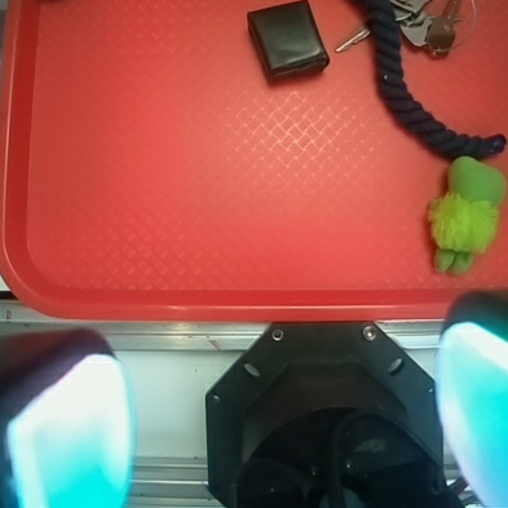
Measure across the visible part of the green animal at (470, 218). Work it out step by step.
True size ~ 4.4 cm
Opposite edges: (430, 209), (496, 225)
Apparent size = sqrt((496 - 430)**2 + (225 - 209)**2) = 68 px
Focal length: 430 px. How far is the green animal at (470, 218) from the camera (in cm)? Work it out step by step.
Distance = focal length * true size / apparent size = 430 * 4.4 / 68 = 27.8 cm
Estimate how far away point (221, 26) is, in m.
0.302
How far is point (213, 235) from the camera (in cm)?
29.0
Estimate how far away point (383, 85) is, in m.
0.294
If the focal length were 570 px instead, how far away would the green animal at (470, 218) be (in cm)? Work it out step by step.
Distance = focal length * true size / apparent size = 570 * 4.4 / 68 = 36.9 cm
